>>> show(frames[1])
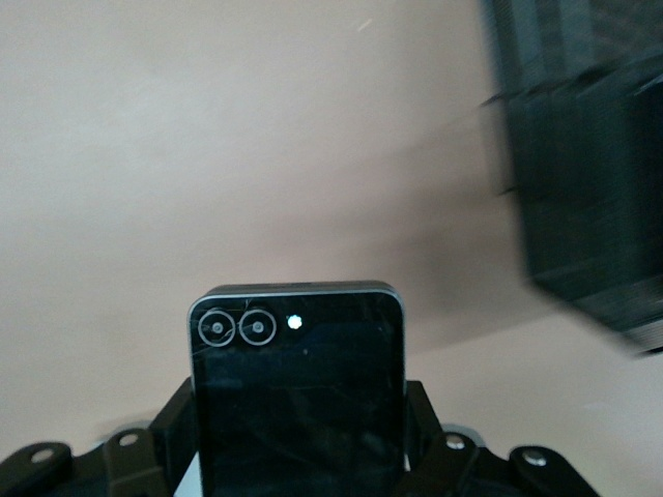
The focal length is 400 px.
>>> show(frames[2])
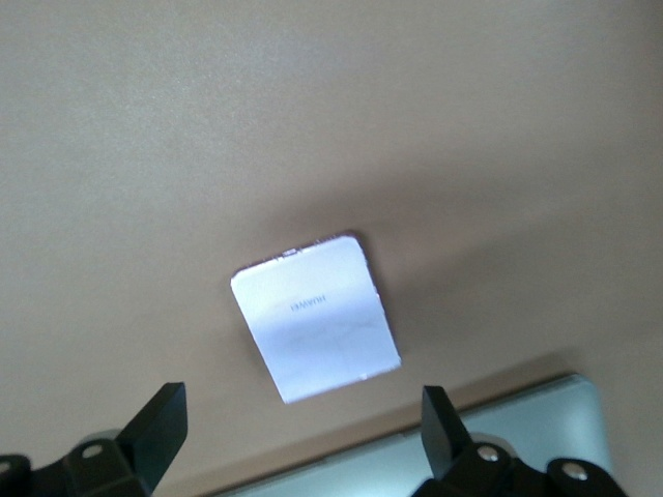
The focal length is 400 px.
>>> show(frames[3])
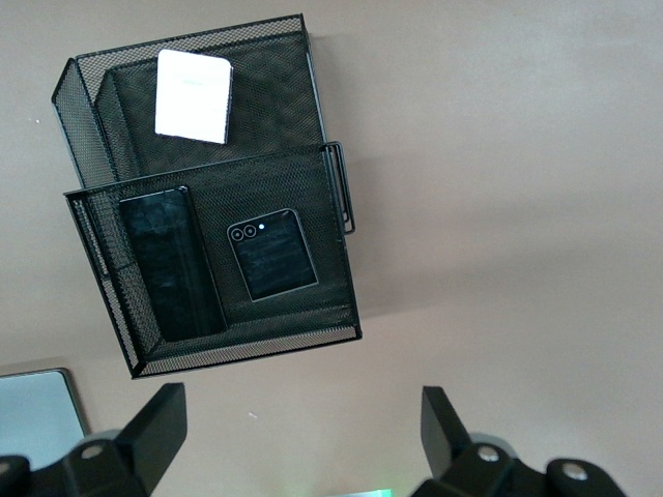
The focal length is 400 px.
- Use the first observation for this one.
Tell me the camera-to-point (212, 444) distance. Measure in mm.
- ~145 millimeters
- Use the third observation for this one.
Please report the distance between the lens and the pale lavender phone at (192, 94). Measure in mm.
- ~415 millimeters
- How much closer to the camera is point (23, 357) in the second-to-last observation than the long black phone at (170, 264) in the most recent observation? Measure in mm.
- 165 millimeters
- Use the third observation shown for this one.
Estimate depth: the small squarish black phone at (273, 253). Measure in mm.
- ~405 millimeters
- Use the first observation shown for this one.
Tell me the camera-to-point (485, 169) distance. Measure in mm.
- ~391 millimeters
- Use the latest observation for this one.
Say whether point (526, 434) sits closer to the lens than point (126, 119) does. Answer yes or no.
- No
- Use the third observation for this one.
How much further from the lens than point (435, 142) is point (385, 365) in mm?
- ~80 millimeters
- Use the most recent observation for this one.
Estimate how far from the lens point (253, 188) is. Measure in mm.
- ~393 millimeters
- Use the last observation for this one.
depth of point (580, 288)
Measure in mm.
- ~569 millimeters
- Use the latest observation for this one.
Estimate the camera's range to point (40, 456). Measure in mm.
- ~607 millimeters
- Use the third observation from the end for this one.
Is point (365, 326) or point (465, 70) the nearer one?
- Point (365, 326)
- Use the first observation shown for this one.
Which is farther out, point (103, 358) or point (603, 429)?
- Point (603, 429)
